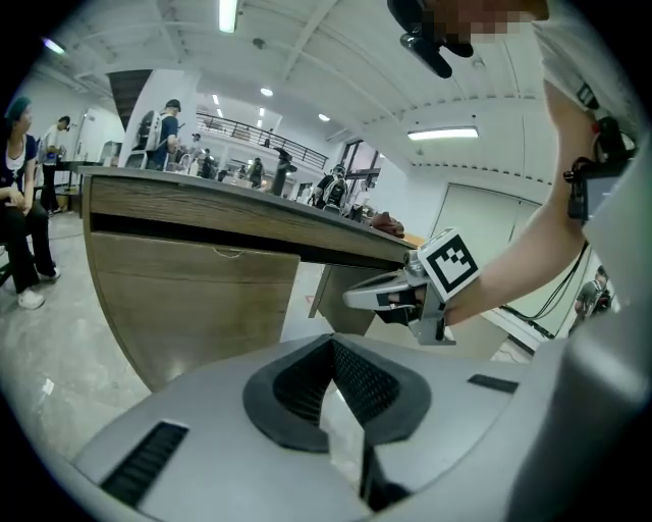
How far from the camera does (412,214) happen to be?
3783 millimetres

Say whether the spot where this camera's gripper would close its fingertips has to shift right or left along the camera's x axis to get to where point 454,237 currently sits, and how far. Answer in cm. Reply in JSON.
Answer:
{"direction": "right", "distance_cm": 14.1}

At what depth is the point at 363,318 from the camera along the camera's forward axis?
59.7 cm

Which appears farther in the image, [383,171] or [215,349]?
[383,171]

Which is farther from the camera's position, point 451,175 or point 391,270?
point 451,175

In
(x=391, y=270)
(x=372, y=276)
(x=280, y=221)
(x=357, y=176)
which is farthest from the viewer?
(x=357, y=176)

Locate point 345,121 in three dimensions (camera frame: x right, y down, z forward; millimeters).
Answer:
(358, -2828, 2537)

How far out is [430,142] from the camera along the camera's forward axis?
236.7 cm

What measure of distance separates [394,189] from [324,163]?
3.975 m

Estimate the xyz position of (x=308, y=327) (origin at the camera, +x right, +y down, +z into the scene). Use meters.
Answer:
(-0.100, 0.341, 0.725)

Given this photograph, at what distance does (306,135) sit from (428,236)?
5.920 metres

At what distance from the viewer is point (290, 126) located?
189.74 inches

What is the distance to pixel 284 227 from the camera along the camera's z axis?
0.238 metres

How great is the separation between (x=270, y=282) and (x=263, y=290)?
0.77 inches

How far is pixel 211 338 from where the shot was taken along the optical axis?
0.250 m

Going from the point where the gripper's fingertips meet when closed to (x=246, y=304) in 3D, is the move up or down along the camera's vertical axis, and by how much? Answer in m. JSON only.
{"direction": "down", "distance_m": 0.031}

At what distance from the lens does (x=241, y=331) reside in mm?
281

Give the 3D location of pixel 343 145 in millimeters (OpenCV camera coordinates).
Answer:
(688, -5107, 5963)

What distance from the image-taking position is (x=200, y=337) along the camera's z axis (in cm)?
23.6

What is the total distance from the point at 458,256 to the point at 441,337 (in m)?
0.125

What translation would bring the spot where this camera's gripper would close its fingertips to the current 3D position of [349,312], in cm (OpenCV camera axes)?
(8.9, 18.8, 56.4)

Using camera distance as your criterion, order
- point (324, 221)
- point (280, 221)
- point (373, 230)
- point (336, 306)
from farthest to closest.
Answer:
point (336, 306)
point (373, 230)
point (324, 221)
point (280, 221)

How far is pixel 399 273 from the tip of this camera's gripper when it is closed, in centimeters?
17.3

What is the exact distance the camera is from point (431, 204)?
133.04 inches

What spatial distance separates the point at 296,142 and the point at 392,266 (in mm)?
7101

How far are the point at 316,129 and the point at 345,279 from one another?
695.6 centimetres
